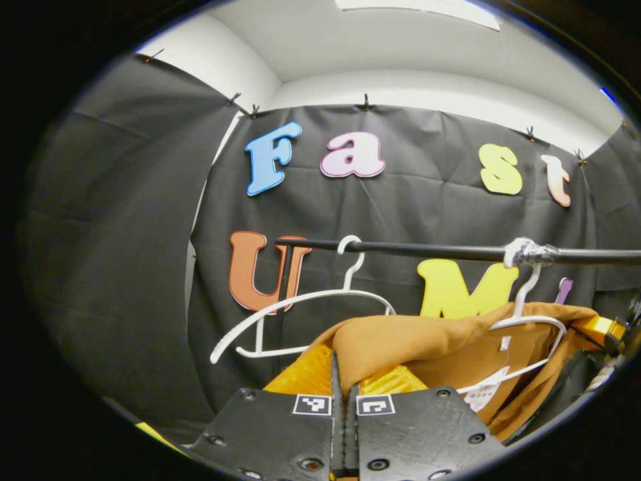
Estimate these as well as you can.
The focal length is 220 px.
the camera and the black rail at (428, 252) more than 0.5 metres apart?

No.

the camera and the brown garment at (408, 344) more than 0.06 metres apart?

Yes.

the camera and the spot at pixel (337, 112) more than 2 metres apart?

No.

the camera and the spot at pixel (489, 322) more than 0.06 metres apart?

Yes.

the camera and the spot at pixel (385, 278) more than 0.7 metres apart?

No.

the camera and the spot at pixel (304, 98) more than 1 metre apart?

Yes.

